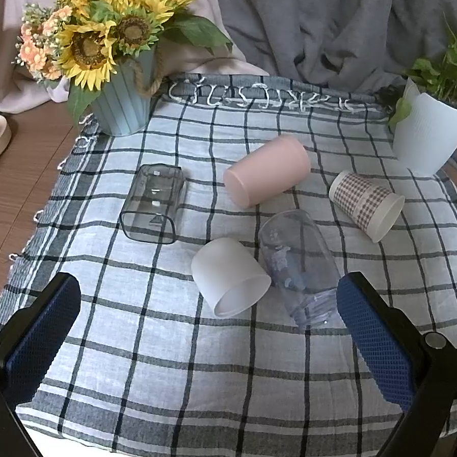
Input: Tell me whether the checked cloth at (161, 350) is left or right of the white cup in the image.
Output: Left
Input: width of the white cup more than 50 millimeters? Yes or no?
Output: Yes
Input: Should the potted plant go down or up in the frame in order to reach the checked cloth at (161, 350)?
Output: Down
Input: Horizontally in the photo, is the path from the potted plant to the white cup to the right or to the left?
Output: Left
